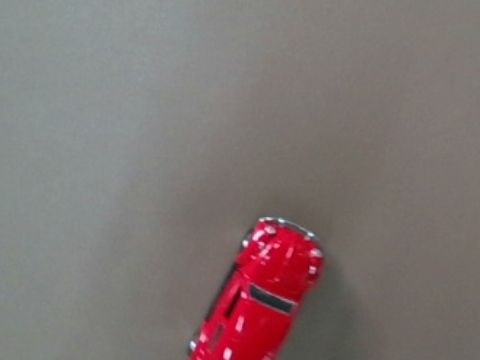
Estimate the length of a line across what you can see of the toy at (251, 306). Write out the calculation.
Physical size ~ 4.3 cm
Endpoints: (219, 290), (290, 326)
Apparent size = sqrt((290 - 219)**2 + (326 - 290)**2) = 80 px
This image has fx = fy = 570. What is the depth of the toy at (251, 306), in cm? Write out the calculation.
Depth = focal length * physical size / apparent size = 570 * 4.3 / 80 = 30.6 cm
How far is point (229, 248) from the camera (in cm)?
34.2
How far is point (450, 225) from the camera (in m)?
0.369
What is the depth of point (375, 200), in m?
0.356
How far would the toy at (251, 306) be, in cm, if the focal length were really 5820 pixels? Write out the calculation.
Depth = focal length * physical size / apparent size = 5820 * 4.3 / 80 = 312.8 cm
